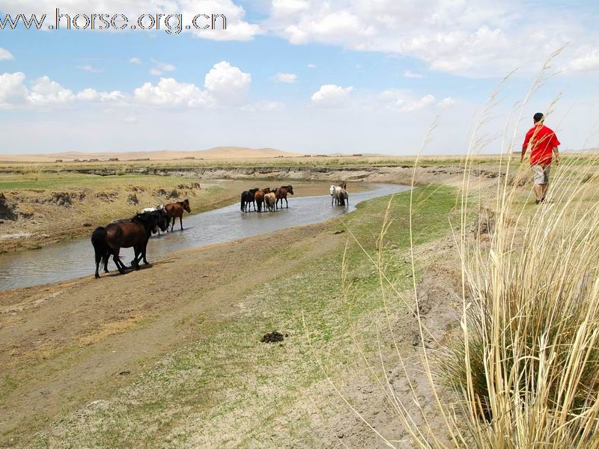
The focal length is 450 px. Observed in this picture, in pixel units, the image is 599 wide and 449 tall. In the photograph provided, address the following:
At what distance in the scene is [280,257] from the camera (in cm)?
1396

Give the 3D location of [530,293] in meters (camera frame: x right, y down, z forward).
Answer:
(1.30, 0.39, 2.50)

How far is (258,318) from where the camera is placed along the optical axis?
856cm

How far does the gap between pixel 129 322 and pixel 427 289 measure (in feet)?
20.7

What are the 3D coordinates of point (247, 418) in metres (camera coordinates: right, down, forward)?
(-0.59, 2.20, 5.10)

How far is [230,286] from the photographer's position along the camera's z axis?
11176 millimetres

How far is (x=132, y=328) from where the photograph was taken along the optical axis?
890 cm

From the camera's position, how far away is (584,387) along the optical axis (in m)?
2.22

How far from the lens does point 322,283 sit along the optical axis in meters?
10.3

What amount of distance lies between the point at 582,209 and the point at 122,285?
11401 millimetres

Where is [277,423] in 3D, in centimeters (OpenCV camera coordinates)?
(-23, 209, 470)

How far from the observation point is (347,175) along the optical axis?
2189 inches

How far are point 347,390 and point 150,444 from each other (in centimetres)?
236

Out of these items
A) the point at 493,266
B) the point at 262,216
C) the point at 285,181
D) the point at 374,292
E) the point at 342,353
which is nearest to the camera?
the point at 493,266

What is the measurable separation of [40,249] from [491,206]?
20.4m

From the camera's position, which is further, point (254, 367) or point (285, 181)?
point (285, 181)

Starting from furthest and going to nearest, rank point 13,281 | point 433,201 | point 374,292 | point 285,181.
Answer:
point 285,181 > point 433,201 > point 13,281 > point 374,292

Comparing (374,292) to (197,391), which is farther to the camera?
(374,292)

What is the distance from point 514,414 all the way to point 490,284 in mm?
1207

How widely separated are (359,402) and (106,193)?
88.4 ft

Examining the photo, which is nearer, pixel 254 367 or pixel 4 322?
pixel 254 367

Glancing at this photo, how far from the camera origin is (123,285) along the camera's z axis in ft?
40.8

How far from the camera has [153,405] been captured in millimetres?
5889
